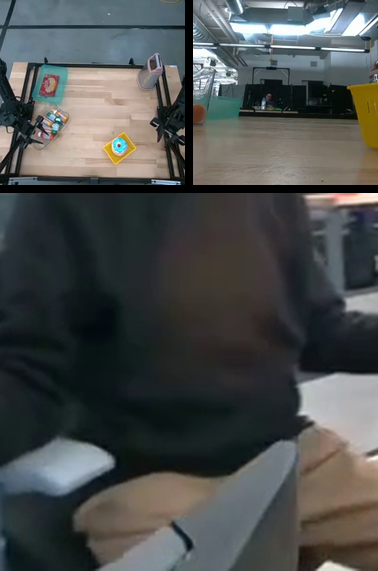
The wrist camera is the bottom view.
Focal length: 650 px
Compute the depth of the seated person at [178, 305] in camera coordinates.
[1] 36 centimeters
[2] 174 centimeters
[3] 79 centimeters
[3]

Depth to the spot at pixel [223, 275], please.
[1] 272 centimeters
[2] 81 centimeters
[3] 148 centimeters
[2]

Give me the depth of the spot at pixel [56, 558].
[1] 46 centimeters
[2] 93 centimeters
[2]

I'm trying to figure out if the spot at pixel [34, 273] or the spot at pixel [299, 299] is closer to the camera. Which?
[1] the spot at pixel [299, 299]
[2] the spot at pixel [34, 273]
[2]

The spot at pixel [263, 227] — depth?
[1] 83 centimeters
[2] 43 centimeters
[1]

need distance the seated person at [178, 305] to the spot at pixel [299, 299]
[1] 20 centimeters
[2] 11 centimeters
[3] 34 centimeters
[1]

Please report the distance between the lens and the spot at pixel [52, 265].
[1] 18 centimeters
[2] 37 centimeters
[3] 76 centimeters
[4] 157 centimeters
[3]

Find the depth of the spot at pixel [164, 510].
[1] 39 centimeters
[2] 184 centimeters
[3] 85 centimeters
[3]

